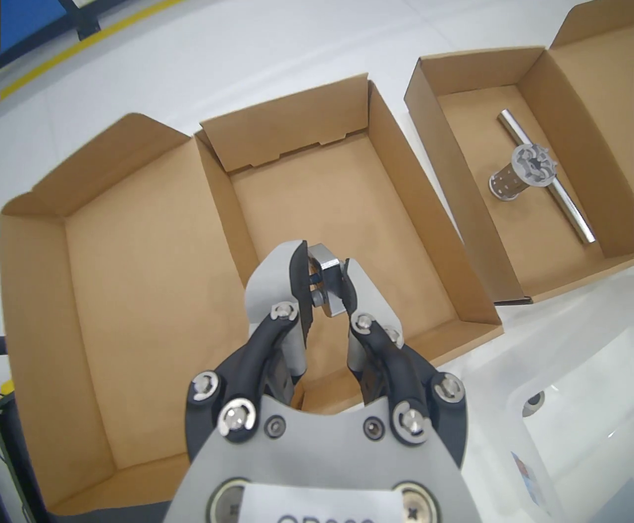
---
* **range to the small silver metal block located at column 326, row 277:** 12.6 centimetres
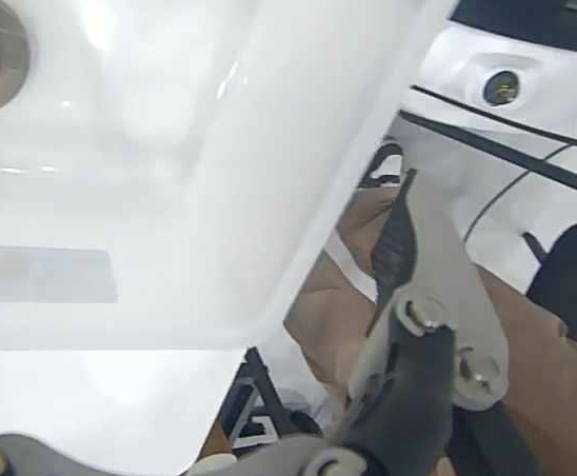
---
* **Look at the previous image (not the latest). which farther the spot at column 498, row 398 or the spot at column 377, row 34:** the spot at column 377, row 34
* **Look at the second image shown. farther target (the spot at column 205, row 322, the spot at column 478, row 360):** the spot at column 205, row 322
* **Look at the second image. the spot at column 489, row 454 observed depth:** 9.1 centimetres
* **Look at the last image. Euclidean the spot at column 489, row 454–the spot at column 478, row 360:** 1.4 centimetres
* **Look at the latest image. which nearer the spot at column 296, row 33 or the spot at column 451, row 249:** the spot at column 451, row 249
